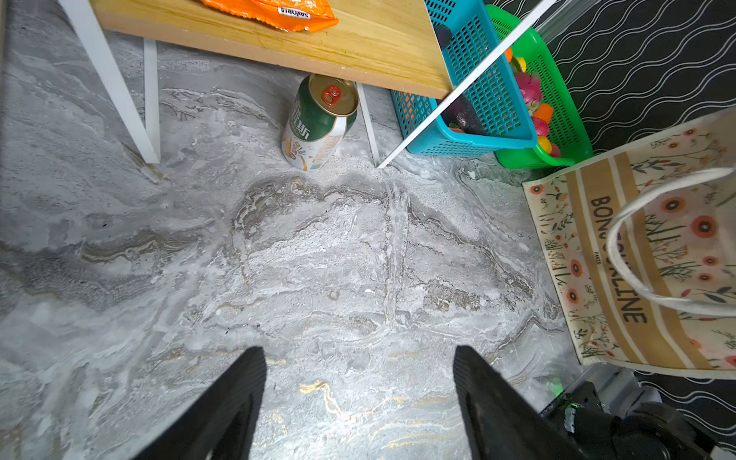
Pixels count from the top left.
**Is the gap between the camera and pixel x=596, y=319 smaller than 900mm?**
yes

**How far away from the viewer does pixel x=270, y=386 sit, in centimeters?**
25.9cm

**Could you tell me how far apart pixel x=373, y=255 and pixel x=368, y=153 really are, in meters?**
0.155m

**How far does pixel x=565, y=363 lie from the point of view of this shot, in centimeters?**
48.3cm

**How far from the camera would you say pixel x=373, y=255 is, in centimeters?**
36.0cm

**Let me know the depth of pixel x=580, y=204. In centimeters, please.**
51.5cm

